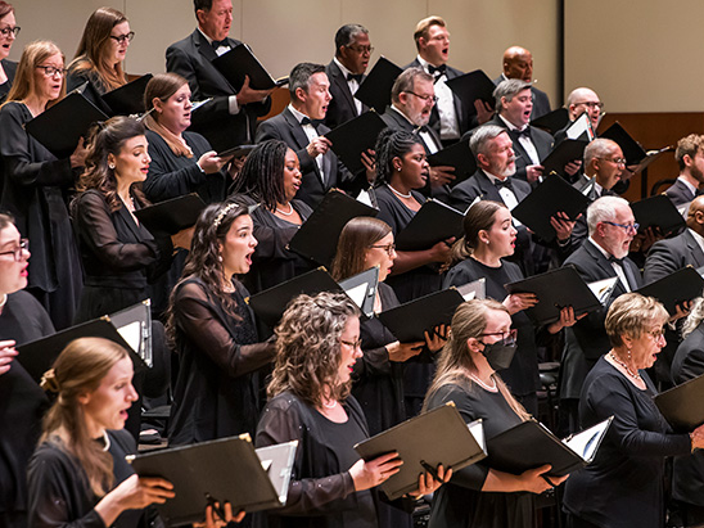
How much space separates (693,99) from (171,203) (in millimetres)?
13298

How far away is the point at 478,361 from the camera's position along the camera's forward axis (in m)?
7.38

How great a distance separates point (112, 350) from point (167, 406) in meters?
4.07

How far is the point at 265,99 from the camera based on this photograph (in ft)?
37.8

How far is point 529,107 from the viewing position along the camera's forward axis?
43.3 feet

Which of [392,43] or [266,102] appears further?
[392,43]

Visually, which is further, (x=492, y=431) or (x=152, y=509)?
(x=492, y=431)

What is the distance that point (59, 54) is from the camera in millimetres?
8863

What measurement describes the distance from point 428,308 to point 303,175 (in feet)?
9.71

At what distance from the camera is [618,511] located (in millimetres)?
8134

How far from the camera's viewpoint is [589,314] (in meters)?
10.2

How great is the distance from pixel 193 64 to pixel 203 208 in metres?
3.59

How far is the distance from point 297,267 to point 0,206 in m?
1.39

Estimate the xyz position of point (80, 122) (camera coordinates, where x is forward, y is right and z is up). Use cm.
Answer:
(830, -85, 44)

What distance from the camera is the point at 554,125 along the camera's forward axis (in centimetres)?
1392

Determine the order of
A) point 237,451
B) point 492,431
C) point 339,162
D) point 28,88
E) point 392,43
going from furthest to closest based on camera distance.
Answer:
point 392,43 > point 339,162 > point 28,88 > point 492,431 > point 237,451

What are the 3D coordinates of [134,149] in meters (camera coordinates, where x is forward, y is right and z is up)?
(8.16, -0.67, 0.35)

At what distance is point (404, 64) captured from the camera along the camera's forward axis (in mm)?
18596

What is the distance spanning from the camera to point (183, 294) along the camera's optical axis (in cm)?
731

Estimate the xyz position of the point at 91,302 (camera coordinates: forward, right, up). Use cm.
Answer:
(828, -81, -12)

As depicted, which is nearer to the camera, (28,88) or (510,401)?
(510,401)

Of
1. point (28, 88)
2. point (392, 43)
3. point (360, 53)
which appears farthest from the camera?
point (392, 43)

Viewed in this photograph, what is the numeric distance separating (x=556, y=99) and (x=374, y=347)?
13.9m
